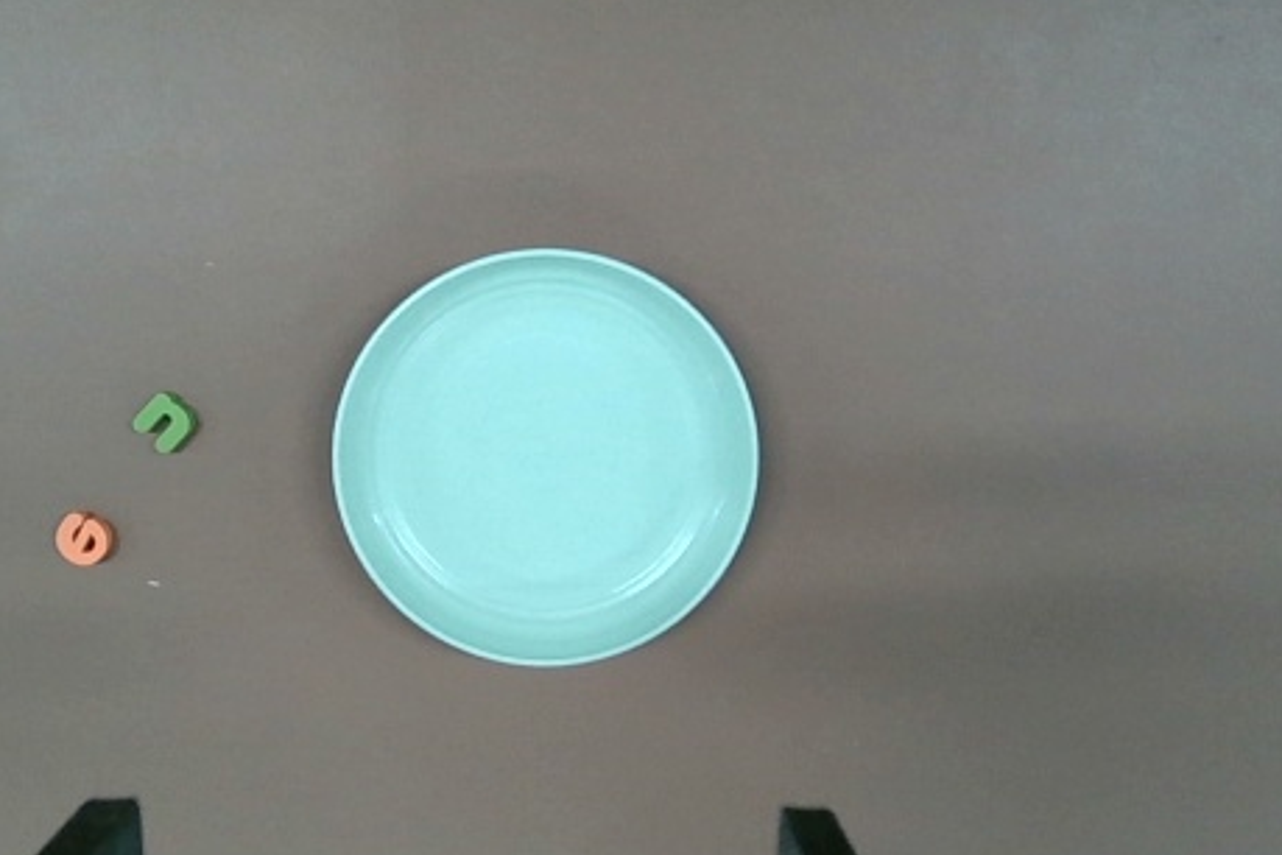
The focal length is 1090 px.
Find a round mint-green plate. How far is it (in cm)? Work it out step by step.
Location: (543, 426)
Edges: (333, 456), (758, 456)
Apparent size = 758 − 333 = 425 px
True size ≈ 19.8 cm
Distance from the camera = focal length × true size ÷ apparent size = 1090 × 19.8 ÷ 425 = 50.8 cm
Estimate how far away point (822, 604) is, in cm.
53.9
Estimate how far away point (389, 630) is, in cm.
54.6
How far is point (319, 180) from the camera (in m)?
0.507
